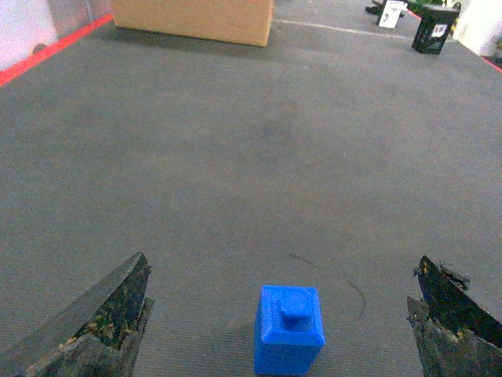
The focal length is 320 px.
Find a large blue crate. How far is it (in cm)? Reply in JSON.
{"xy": [288, 325], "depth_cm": 22.4}
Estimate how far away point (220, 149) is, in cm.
51.4
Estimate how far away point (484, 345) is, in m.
0.072
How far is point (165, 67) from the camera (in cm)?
75.2
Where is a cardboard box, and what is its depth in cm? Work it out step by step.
Location: (239, 21)
Opposite edges: (115, 23), (271, 23)
Size in the image = 271 − 115 = 156 px
Actual size ≈ 45.6 cm
Depth = focal length × actual size ÷ size in the image = 320 × 45.6 ÷ 156 = 93.5 cm
